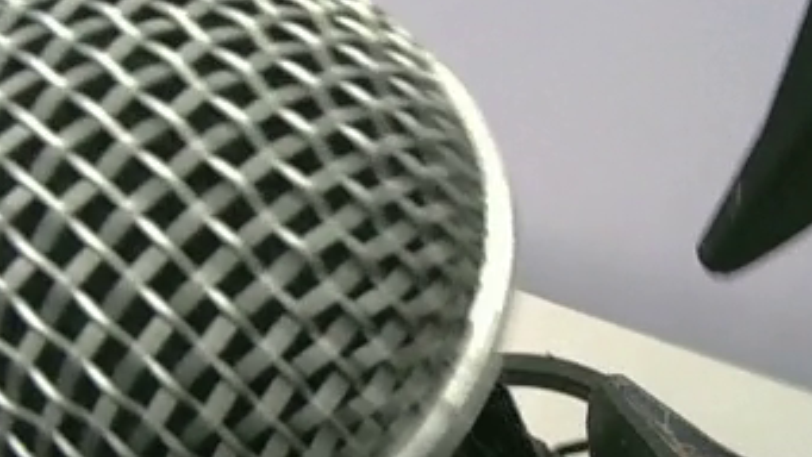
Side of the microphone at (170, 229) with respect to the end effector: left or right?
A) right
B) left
B
